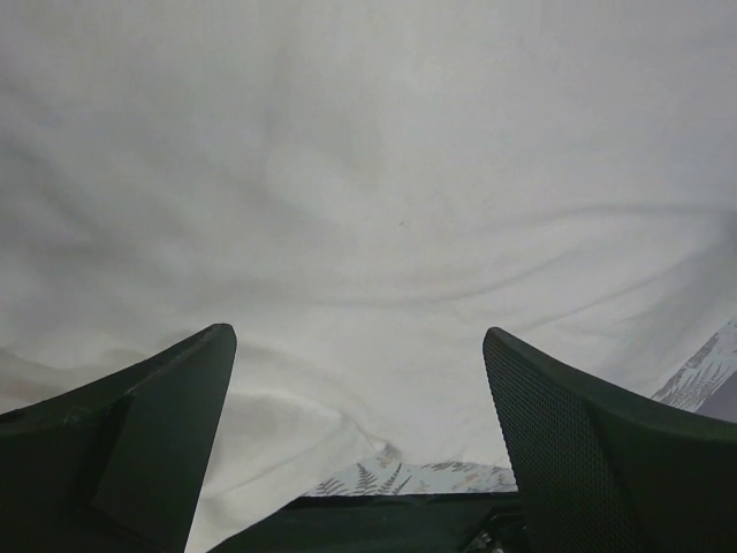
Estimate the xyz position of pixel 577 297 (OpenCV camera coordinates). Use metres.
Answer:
(0.159, 0.012, 0.329)

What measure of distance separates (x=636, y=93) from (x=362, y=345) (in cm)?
20.3

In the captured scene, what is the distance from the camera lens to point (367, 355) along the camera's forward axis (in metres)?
0.262

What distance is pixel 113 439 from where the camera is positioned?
78mm

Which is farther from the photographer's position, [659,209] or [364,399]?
[659,209]

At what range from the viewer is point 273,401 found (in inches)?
9.76

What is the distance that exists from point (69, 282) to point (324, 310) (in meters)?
0.110

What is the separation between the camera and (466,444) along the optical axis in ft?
1.245

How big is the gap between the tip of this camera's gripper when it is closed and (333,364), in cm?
10.8

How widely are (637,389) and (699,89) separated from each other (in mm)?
339

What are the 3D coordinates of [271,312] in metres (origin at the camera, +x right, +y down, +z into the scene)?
(-0.042, 0.015, 0.215)

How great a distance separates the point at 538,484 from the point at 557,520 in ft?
0.035

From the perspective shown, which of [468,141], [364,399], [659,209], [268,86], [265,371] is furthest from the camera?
[659,209]

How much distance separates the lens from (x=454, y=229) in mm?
238

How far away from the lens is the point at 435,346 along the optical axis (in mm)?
285

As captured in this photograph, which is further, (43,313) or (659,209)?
(659,209)

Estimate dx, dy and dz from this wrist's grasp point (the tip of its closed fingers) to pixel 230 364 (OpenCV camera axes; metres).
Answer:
(-0.040, 0.009, -0.003)

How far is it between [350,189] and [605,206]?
0.182 m

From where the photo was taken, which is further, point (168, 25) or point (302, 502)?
point (302, 502)

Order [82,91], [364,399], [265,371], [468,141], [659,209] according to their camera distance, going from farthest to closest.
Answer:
[659,209], [364,399], [265,371], [468,141], [82,91]

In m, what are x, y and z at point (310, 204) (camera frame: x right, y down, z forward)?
(-0.021, -0.033, 0.193)

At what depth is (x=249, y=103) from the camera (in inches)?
6.32

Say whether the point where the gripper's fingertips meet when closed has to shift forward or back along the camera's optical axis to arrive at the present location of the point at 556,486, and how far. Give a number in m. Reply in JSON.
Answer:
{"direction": "back", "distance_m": 0.056}

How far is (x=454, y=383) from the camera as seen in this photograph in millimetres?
317

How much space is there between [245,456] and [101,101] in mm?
201

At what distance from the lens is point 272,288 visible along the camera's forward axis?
0.681 feet

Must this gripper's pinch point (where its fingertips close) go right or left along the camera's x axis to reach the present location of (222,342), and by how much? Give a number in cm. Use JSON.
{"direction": "left", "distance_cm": 4.0}
